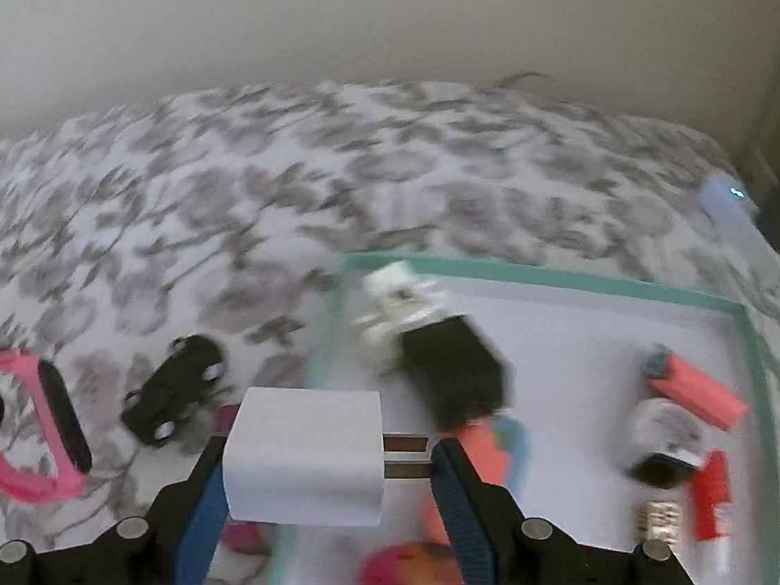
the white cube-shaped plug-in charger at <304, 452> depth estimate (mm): 109
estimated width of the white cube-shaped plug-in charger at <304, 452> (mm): 42
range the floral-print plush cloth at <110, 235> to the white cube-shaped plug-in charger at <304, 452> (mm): 322
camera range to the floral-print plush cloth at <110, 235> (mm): 342
